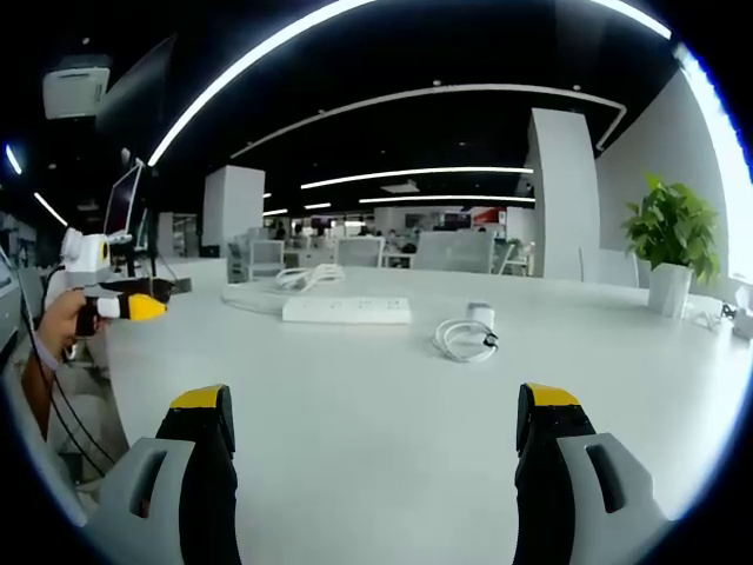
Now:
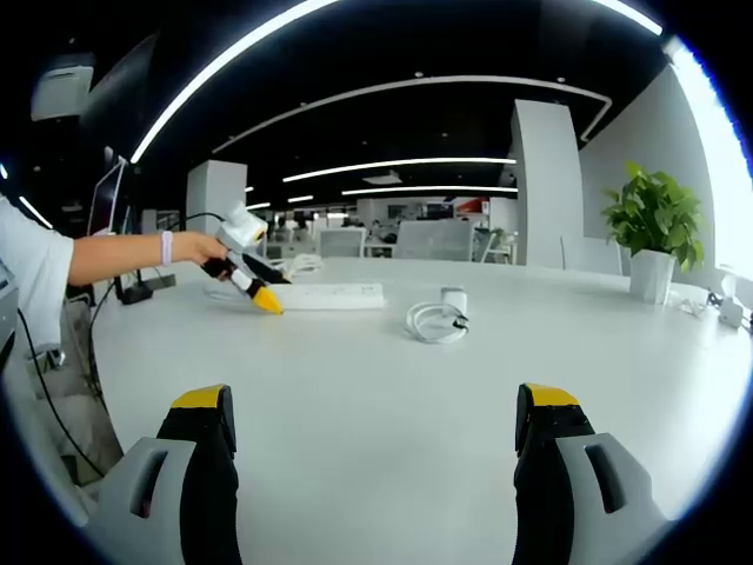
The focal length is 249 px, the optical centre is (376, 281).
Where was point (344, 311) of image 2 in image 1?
[369, 325]
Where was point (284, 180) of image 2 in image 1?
[301, 187]
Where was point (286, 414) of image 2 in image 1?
[316, 438]
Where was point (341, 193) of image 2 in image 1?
[359, 201]
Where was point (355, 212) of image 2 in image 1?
[373, 221]
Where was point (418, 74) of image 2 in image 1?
[436, 83]
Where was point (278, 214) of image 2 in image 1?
[295, 221]
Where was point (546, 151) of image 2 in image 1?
[563, 160]
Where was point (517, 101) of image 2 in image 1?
[533, 110]
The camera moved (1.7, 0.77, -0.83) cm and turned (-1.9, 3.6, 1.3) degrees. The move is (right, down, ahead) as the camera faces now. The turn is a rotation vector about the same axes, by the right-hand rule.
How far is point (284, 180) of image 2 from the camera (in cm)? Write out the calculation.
Same point in image 1: (301, 187)
Lens distortion: too large to triangulate
Depth ≈ 522.4 cm
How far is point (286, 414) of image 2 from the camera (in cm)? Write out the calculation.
Same point in image 1: (316, 438)
Lens distortion: too large to triangulate
Depth ≈ 15.0 cm
